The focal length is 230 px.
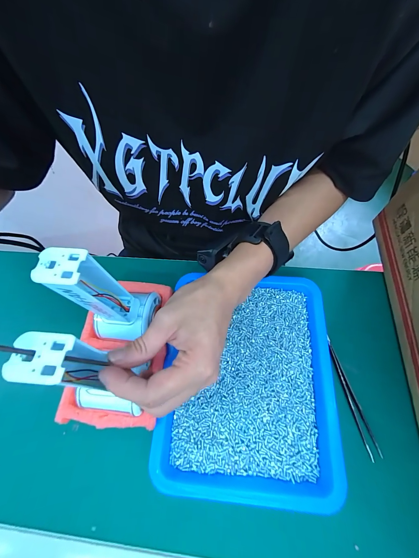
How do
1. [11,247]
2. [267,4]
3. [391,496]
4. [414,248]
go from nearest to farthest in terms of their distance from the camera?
[267,4] < [391,496] < [414,248] < [11,247]

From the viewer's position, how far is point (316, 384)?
0.794 ft

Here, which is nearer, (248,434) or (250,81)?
(250,81)

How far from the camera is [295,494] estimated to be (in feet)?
0.691

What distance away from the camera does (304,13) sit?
0.138 m

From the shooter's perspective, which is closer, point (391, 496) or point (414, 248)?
point (391, 496)

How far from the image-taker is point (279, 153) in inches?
8.85

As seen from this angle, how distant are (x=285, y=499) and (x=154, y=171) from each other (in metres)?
0.345

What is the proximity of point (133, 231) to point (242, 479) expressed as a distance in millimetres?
374

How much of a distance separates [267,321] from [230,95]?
221mm

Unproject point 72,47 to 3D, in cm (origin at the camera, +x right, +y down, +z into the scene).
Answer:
(-9.6, -16.3, 16.3)

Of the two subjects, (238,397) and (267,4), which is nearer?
(267,4)

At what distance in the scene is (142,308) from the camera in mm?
233

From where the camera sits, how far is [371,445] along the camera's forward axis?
0.230 m

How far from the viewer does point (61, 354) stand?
12.4 centimetres

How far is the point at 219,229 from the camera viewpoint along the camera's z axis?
1.048 feet

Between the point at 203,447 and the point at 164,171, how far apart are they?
289mm

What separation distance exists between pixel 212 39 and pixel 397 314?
12.61 inches

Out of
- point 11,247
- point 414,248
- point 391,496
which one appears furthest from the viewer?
point 11,247

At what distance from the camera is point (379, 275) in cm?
30.6

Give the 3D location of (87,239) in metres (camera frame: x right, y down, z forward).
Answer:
(-0.349, -0.114, 0.669)

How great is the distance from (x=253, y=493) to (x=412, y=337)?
0.223 m

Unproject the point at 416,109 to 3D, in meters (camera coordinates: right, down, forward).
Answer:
(0.167, -0.137, 0.187)
